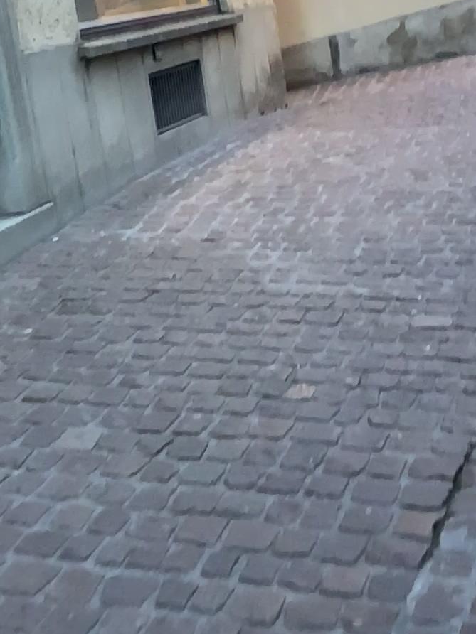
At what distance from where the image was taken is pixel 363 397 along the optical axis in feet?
9.56

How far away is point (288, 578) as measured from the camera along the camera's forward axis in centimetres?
222

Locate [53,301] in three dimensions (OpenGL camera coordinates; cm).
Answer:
(-60, 6, -381)

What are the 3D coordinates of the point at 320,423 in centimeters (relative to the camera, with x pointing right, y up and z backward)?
(20, -26, -280)

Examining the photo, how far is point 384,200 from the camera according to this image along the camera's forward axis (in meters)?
4.62

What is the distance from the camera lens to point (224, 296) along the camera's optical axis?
3.72m

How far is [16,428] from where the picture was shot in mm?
2922

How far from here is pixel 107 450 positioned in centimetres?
277

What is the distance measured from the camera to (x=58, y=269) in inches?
163

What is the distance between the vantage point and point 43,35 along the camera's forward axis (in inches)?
184

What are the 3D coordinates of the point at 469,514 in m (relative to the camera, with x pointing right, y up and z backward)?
(0.48, -0.40, -2.35)

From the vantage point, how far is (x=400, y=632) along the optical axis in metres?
2.04
